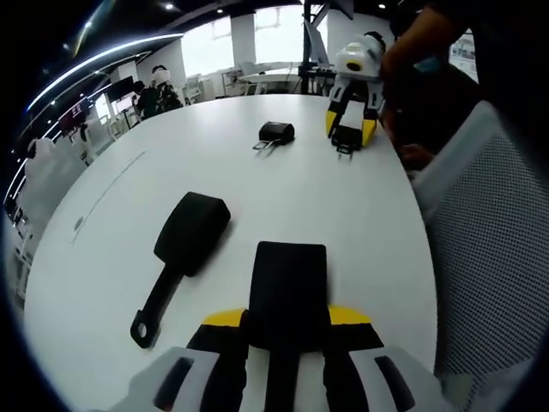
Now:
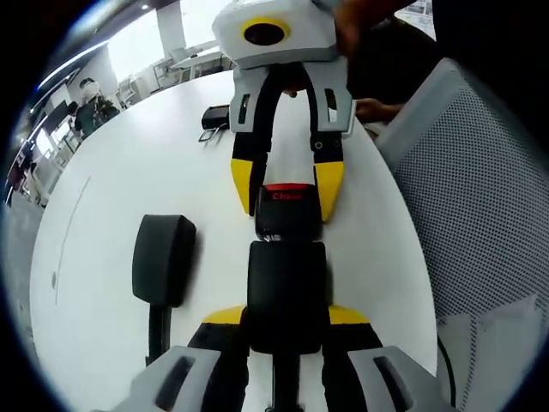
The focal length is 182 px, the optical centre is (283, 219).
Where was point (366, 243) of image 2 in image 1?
[381, 269]
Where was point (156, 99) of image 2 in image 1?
[219, 104]
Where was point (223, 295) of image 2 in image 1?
[235, 279]
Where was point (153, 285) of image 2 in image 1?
[176, 249]
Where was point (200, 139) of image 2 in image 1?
[254, 147]
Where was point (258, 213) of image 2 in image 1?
moved
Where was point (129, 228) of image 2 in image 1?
[168, 202]
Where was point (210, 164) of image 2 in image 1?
[258, 170]
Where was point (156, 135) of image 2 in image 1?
[215, 134]
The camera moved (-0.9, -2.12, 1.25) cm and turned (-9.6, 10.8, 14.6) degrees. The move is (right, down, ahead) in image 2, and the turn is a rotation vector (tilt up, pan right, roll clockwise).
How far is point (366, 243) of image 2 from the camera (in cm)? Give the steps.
Same point in image 1: (381, 269)
Lens distortion: too large to triangulate
Depth ≈ 14.8 cm
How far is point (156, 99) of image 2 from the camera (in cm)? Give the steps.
Same point in image 1: (219, 104)
Lens distortion: too large to triangulate
Depth ≈ 36.7 cm
